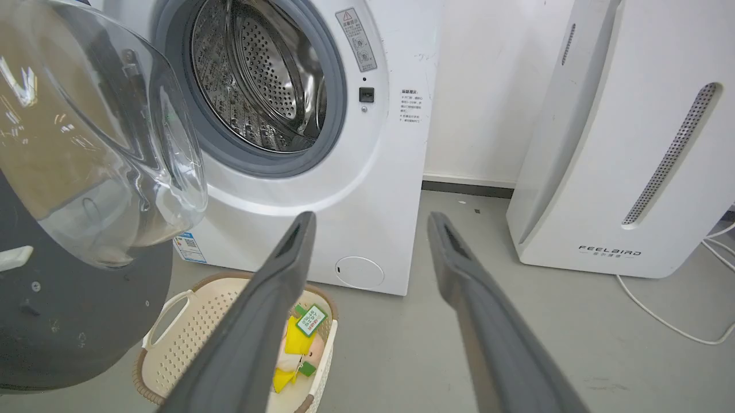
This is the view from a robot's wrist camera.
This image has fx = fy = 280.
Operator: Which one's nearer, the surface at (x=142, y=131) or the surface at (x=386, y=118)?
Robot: surface at (x=142, y=131)
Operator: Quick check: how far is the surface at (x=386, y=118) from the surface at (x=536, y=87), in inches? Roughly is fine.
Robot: 25
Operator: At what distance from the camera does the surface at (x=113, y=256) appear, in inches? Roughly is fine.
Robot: 10
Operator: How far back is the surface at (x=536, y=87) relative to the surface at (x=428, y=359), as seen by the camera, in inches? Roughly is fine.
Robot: 9
